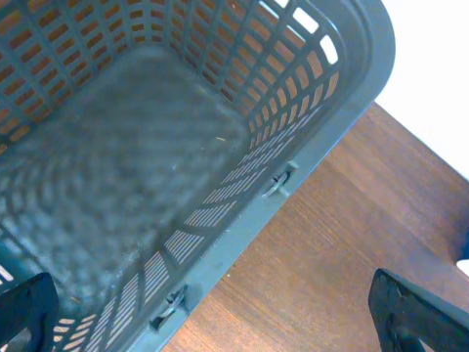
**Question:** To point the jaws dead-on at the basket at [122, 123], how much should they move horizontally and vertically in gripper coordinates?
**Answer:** 13.6 centimetres left, then 6.0 centimetres down.

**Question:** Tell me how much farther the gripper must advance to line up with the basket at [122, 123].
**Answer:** 37.3 centimetres.

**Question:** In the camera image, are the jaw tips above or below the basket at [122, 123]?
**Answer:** Below.

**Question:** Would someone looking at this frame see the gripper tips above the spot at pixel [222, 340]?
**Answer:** Yes.

